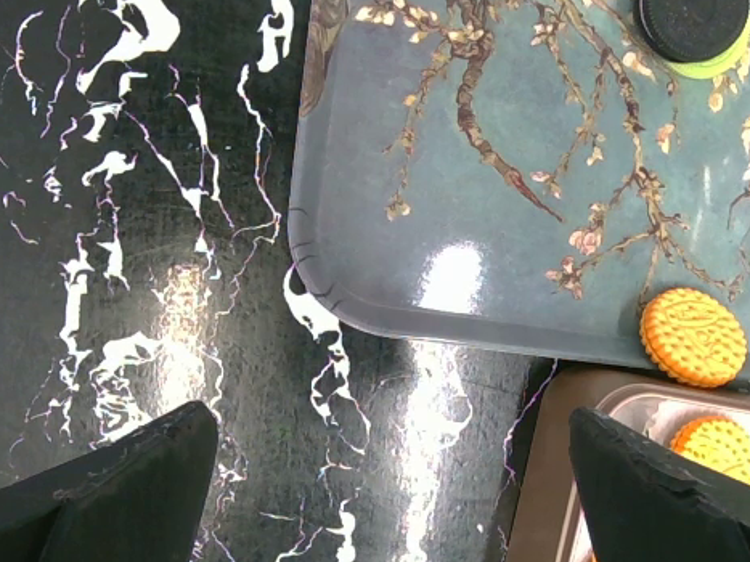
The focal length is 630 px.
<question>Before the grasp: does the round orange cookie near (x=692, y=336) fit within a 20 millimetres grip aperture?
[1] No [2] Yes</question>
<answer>[1]</answer>
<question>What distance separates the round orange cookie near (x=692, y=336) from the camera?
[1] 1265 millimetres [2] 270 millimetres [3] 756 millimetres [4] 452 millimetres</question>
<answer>[2]</answer>
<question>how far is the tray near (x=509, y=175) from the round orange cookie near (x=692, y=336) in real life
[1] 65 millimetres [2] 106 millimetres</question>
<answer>[2]</answer>
